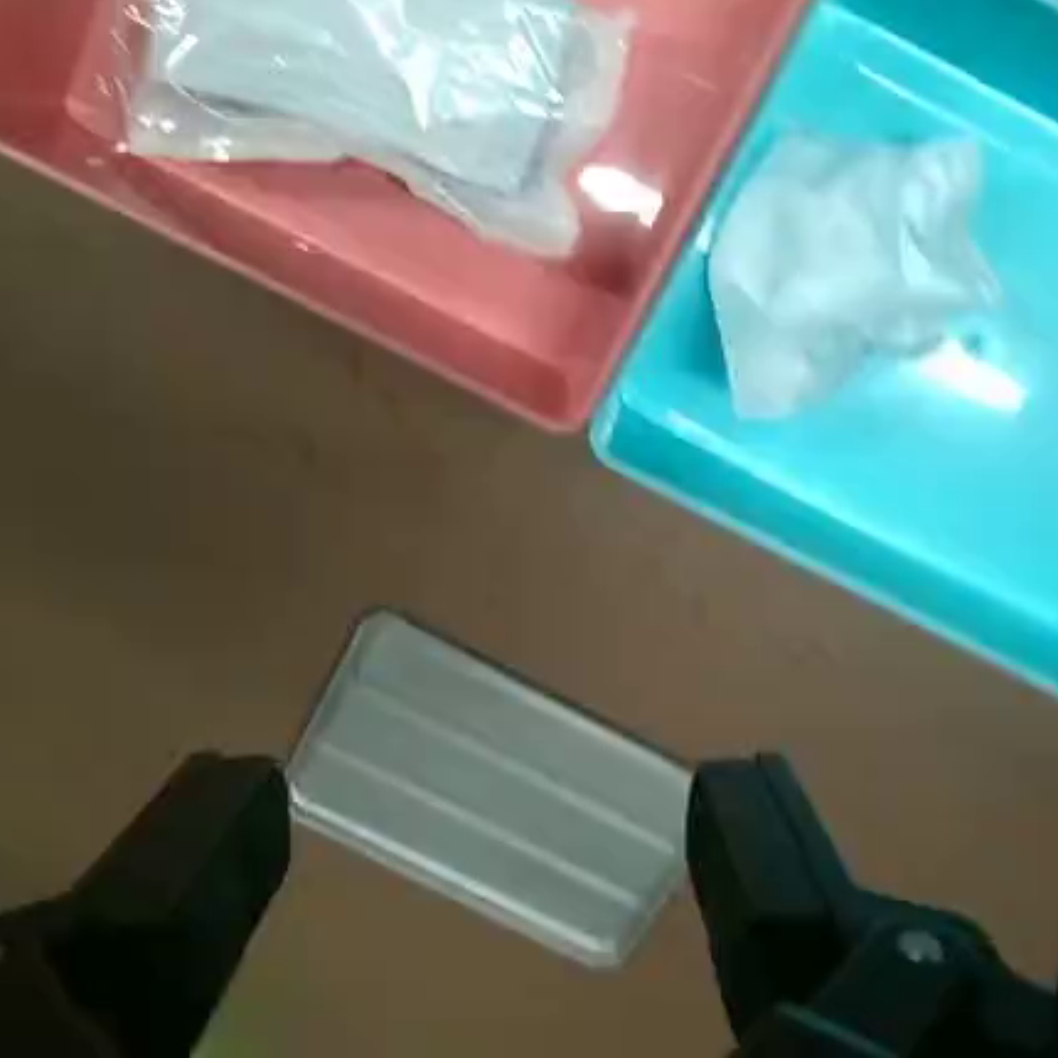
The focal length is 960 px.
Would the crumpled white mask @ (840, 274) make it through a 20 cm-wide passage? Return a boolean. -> true
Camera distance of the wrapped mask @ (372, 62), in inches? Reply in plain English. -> Looking through the camera, the wrapped mask @ (372, 62) is about 17.7 in away.
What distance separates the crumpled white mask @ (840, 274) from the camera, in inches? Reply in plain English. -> From the lens, the crumpled white mask @ (840, 274) is about 16.6 in away.
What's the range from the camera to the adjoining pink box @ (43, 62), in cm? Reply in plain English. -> From the viewpoint of this photo, the adjoining pink box @ (43, 62) is 43.4 cm away.
